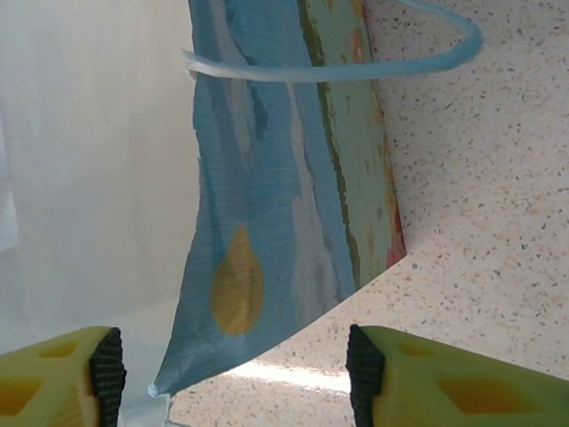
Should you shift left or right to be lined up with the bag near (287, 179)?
Right, no doubt.
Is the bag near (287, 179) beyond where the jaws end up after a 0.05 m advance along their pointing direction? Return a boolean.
true
